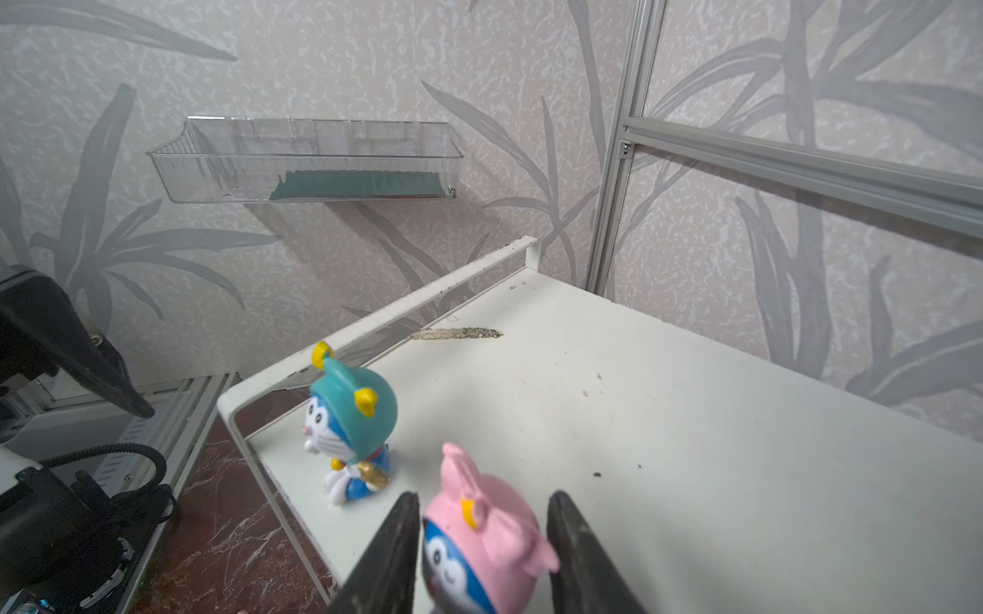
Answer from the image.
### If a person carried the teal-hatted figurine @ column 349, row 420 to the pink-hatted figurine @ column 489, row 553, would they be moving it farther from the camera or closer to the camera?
Closer.

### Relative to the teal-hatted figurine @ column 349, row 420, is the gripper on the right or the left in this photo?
Right.

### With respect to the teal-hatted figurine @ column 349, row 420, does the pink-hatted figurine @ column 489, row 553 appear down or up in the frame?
Down.

